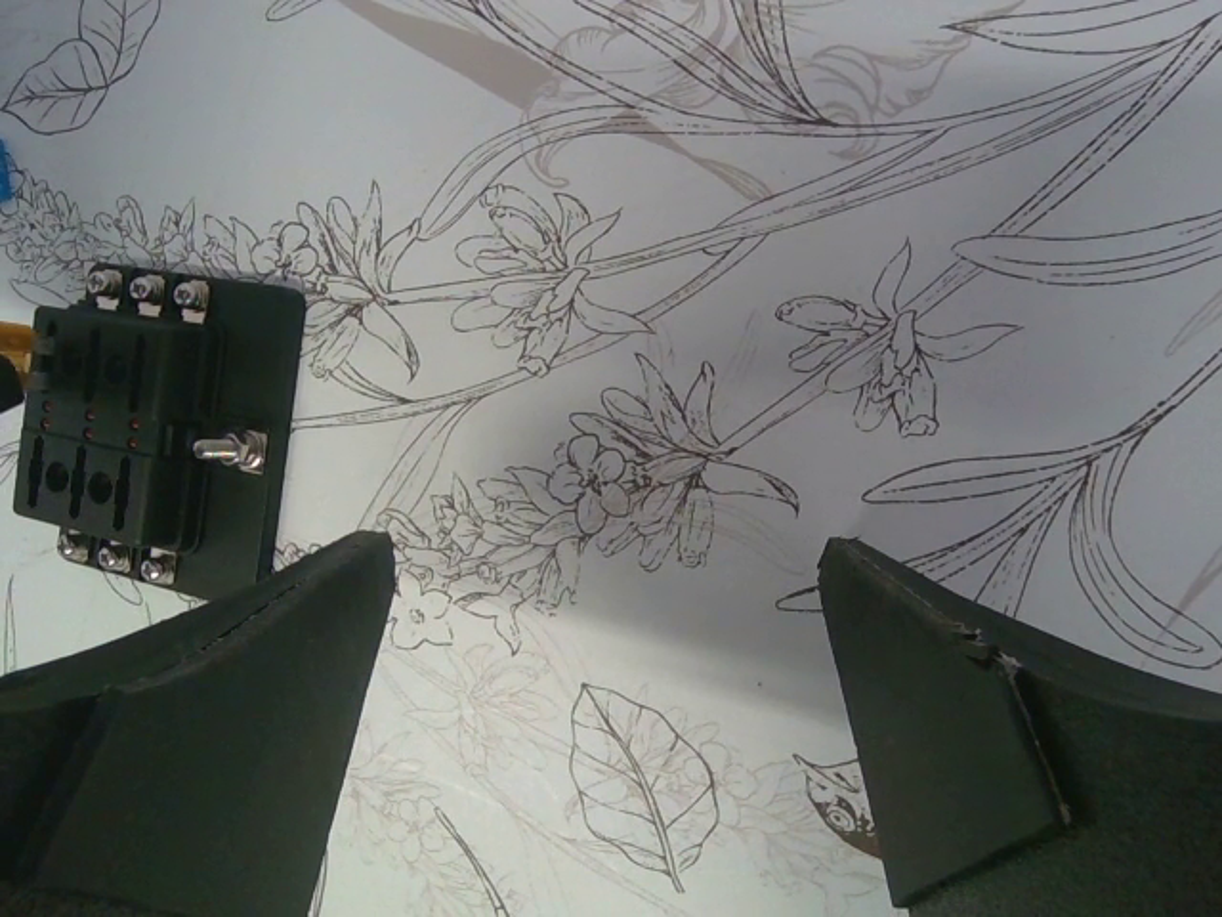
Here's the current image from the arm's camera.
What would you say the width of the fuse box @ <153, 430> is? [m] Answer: 0.070 m.
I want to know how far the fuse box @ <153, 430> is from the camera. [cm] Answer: 18.5 cm.
